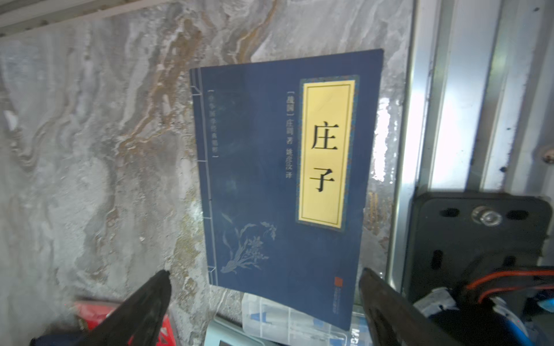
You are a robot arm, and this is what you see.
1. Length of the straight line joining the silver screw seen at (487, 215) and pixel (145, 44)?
10.8 in.
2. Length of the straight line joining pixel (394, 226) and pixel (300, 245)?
2.9 in.
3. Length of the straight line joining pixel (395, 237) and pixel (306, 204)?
2.9 in.
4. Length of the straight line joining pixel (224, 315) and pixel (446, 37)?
11.4 in.
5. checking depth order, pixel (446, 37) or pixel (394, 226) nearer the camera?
Pixel (446, 37).
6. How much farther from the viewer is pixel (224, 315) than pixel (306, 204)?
2.7 in.
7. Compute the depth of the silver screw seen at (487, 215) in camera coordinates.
4.9 in.
